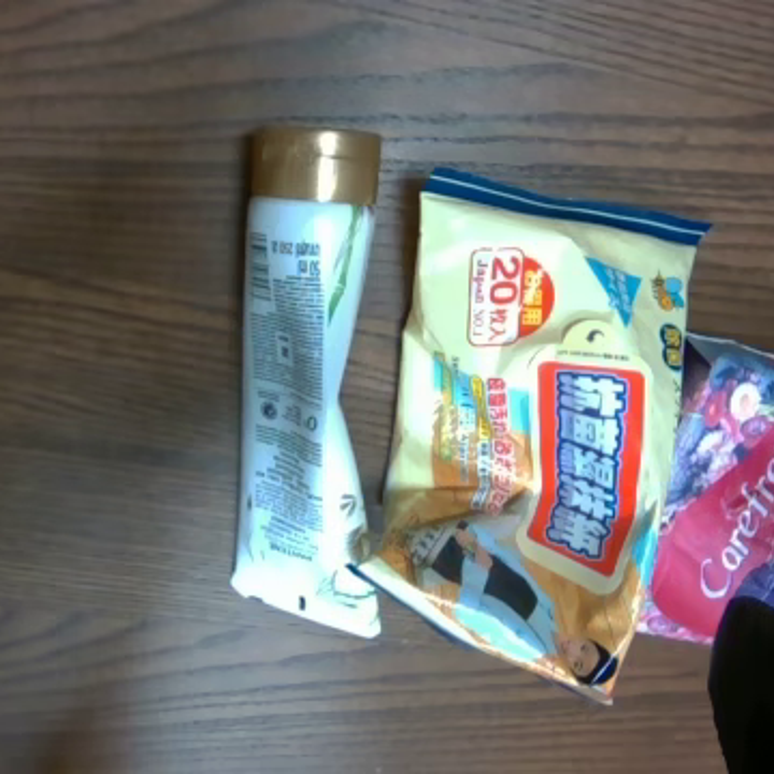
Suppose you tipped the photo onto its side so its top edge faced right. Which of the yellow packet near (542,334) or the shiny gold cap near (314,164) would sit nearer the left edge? The yellow packet.
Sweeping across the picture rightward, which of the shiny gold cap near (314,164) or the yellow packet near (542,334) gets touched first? The shiny gold cap.
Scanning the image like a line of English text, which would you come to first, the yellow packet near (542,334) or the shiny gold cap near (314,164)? The shiny gold cap.
